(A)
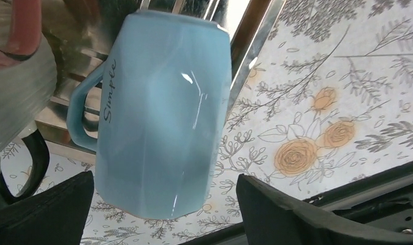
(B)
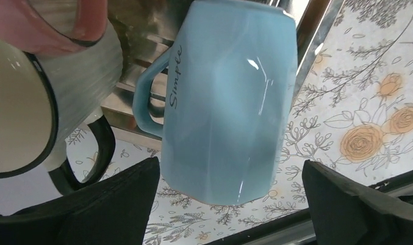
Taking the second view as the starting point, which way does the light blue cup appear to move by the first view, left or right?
Left
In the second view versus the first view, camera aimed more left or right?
Left
